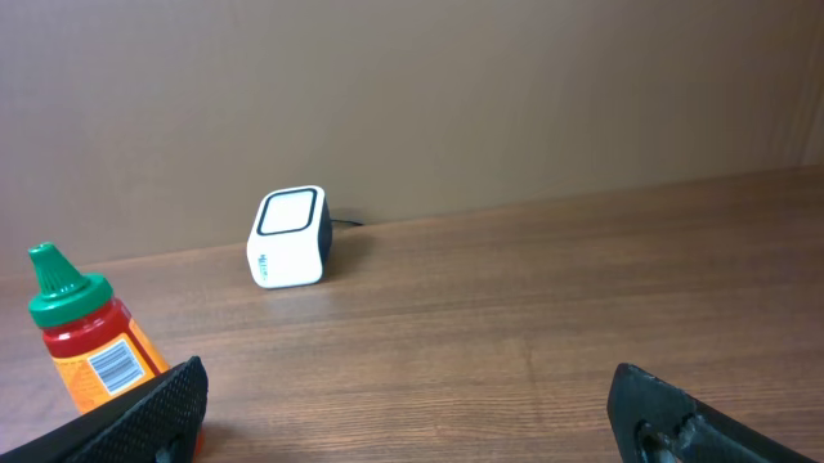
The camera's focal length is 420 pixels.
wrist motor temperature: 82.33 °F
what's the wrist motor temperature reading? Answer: 82.33 °F
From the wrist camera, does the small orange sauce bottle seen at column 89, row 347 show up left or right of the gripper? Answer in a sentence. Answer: That's left.
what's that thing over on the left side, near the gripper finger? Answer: a sauce bottle with a green cap
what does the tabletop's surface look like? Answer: it's brown with a wood grain running across it.
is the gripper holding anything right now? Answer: no, nothing between the fingers
